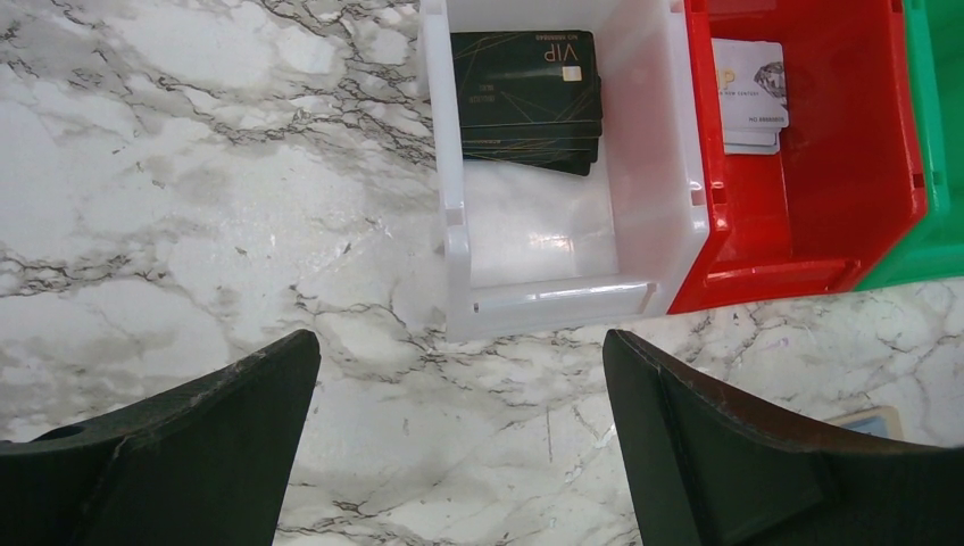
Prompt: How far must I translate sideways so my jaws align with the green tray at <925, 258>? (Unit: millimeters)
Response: 262 mm right

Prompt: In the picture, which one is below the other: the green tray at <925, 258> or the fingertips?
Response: The fingertips

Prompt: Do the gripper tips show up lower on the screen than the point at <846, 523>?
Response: No

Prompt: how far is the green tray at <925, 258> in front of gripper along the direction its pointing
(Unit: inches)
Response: Approx. 4.2 in

